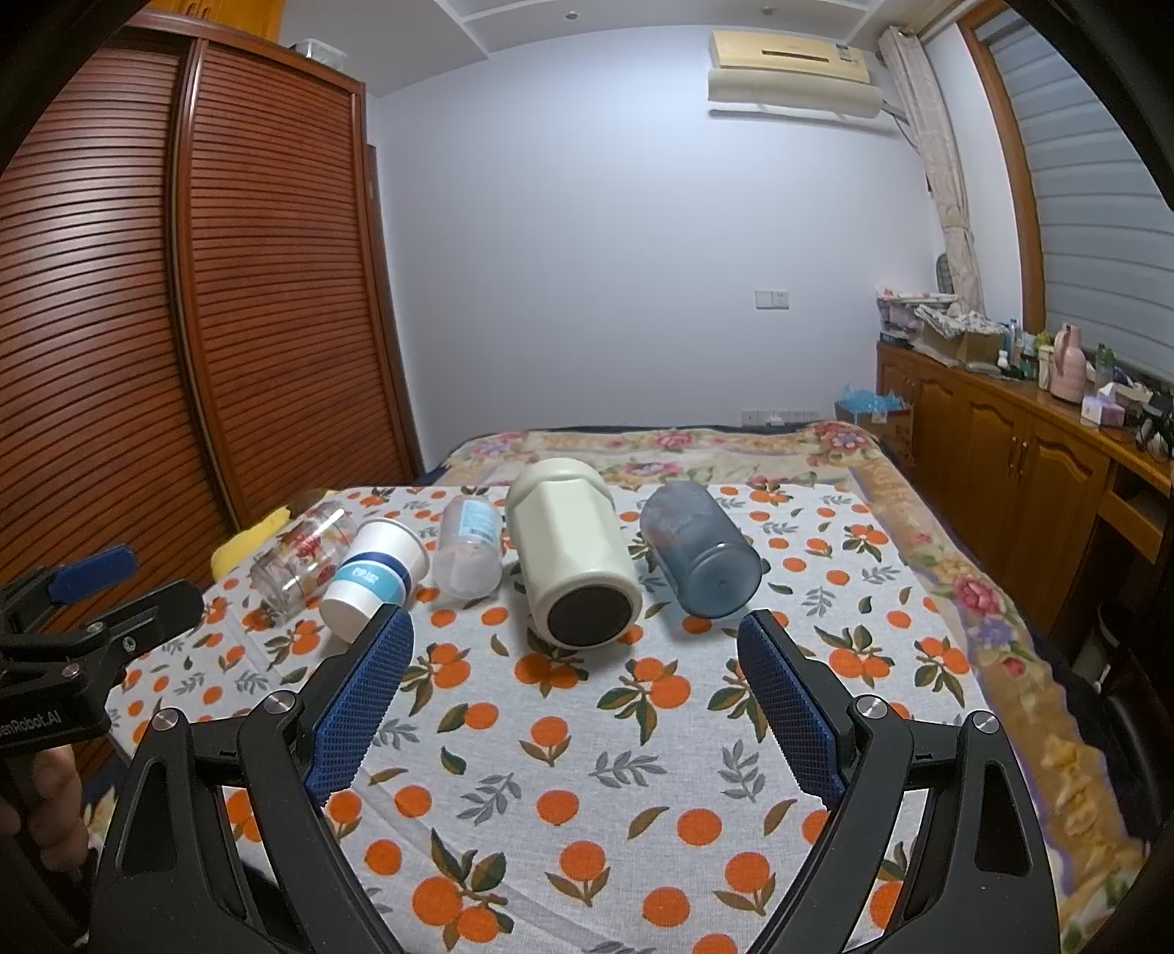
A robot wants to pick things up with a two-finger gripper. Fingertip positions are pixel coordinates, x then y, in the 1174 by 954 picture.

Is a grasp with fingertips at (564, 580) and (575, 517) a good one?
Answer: No

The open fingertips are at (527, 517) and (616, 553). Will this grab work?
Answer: No

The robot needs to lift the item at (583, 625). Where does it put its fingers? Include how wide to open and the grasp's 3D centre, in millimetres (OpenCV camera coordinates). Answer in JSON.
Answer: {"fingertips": [[506, 552], [630, 534]], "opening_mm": 90, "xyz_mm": [-4, 40, 319]}

